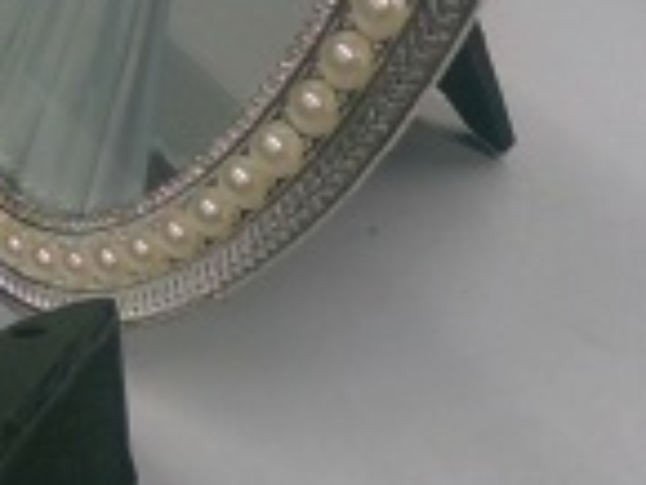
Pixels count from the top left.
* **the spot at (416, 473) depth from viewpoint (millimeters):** 172
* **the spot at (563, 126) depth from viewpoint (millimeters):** 248
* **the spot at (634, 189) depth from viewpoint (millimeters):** 236
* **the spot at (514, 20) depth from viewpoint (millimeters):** 275
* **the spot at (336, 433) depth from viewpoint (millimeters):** 175
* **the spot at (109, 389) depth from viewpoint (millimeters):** 92
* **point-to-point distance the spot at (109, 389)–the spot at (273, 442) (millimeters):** 83
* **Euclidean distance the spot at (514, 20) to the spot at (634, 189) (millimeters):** 67
